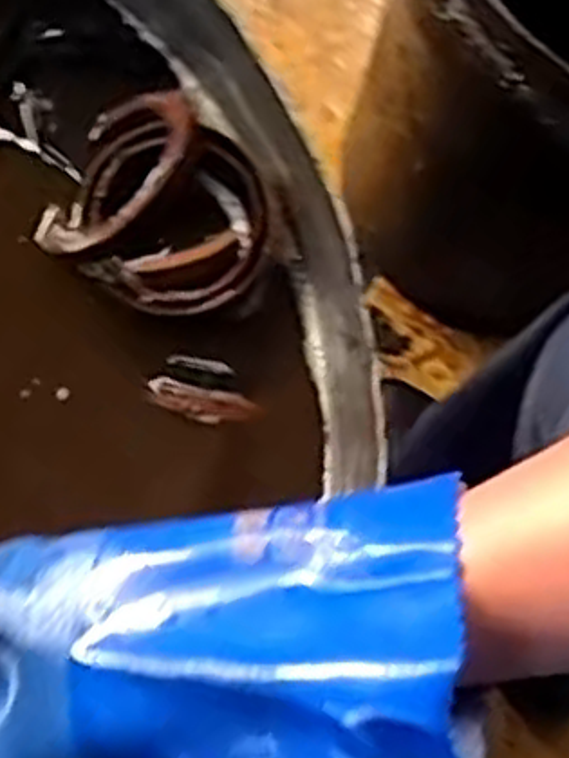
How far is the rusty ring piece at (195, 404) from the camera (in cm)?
50.1
